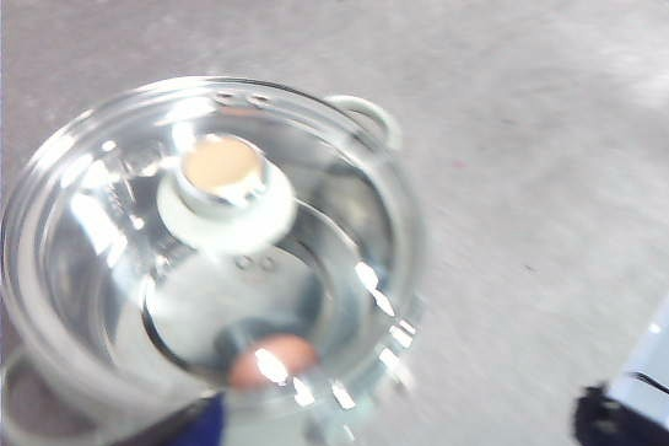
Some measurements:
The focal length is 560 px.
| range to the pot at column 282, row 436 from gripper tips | 22 centimetres |
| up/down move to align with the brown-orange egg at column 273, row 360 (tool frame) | down: 10 centimetres |
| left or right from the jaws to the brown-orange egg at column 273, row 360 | left |
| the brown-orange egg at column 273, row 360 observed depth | 37 centimetres |
